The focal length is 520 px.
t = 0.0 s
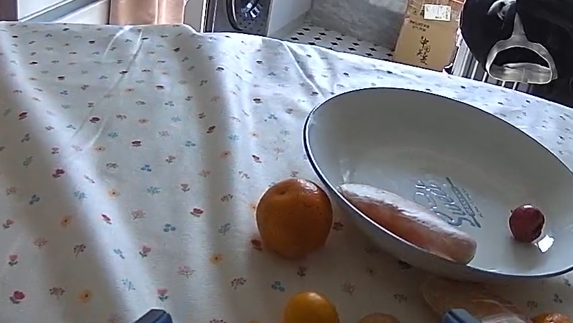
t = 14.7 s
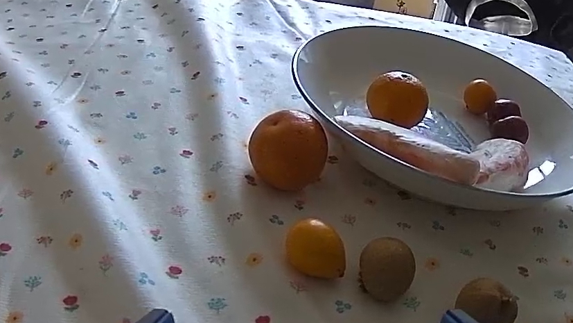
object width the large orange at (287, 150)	4.0 centimeters
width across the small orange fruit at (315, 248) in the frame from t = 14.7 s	2.7 centimeters
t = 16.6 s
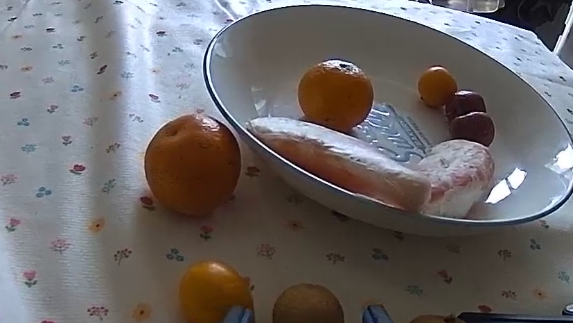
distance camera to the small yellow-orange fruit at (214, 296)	17.0 centimeters
